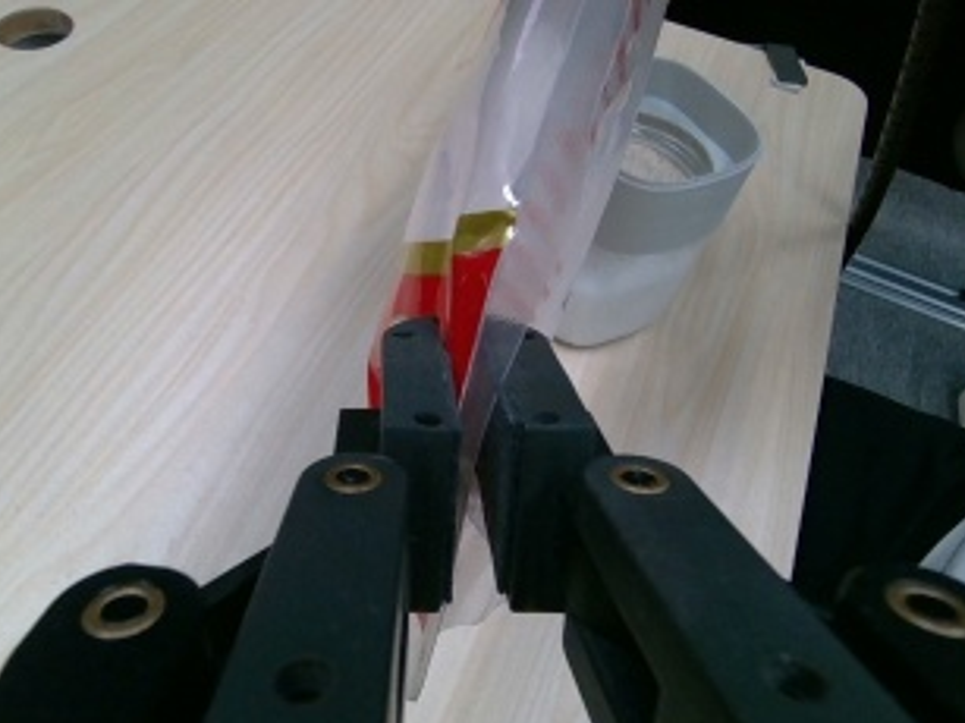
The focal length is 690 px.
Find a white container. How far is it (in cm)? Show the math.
Location: (696, 146)
Edges: (622, 333), (713, 89)
Size in pixels = √((713 − 622)² + (333 − 89)²) = 260 px
Real size ≈ 11.0 cm
Distance from the camera = focal length × real size ÷ size in pixels = 690 × 11.0 ÷ 260 = 29.2 cm
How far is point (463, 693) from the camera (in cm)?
24.4
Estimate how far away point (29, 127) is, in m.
0.389
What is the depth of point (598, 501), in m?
0.074
